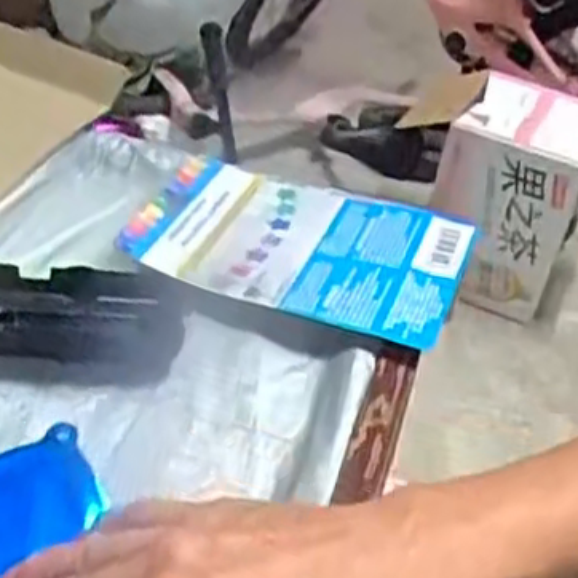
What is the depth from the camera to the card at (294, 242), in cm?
54.7
